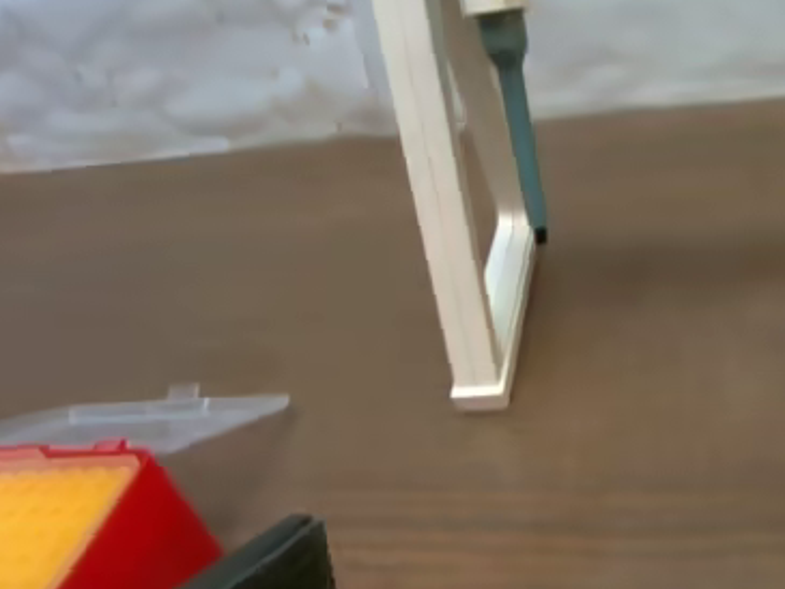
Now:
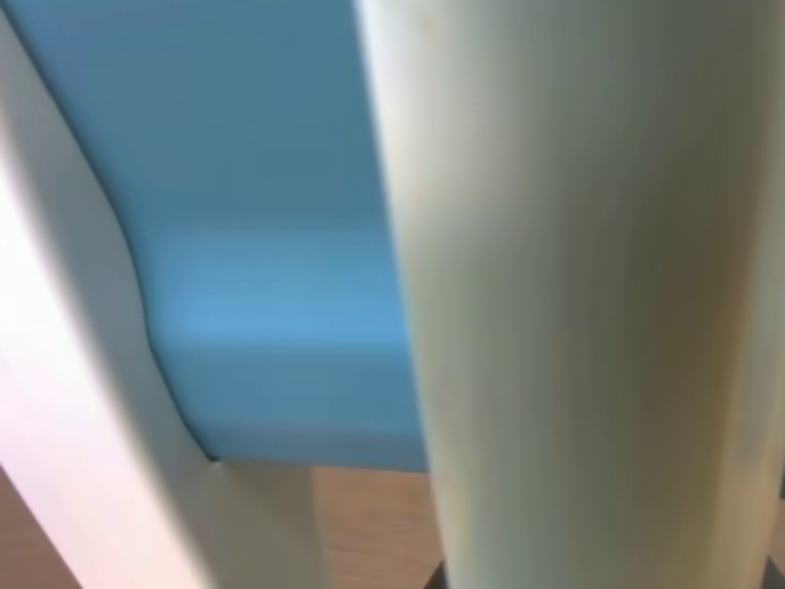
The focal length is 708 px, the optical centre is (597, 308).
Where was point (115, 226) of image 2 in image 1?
out of view
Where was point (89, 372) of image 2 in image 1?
out of view
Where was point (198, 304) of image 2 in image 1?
out of view
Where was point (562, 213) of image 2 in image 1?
out of view
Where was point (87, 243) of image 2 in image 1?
out of view
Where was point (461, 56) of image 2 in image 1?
out of view
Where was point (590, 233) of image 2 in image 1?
out of view
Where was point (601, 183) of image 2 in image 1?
out of view
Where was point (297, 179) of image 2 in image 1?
out of view
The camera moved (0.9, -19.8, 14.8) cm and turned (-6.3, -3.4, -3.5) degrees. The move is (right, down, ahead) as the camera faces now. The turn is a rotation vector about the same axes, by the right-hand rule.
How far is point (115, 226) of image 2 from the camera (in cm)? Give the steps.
In image 1: out of view, so can't triangulate
Estimated depth ~ 7.0 cm
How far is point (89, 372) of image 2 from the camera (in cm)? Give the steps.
In image 1: out of view, so can't triangulate
Estimated depth ~ 7.3 cm
